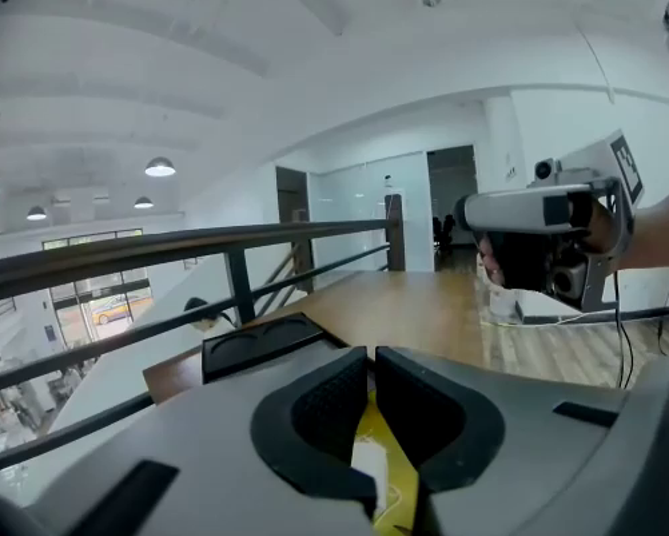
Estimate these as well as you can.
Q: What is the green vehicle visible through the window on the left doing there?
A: The vehicle is yellow, not green.
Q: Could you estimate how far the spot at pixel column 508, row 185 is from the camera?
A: 1.97m from the camera.
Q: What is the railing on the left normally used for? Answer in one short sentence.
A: It keeps people from falling over the edge to the lower level.
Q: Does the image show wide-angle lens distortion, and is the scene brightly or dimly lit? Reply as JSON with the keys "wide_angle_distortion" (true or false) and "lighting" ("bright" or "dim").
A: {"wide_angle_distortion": true, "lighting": "bright"}
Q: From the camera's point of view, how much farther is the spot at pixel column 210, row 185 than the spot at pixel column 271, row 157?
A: Something like 1.50m.
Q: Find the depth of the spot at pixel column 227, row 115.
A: Its depth is about 3.91m.
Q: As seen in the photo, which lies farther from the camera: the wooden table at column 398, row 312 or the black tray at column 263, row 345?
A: The wooden table is more distant.
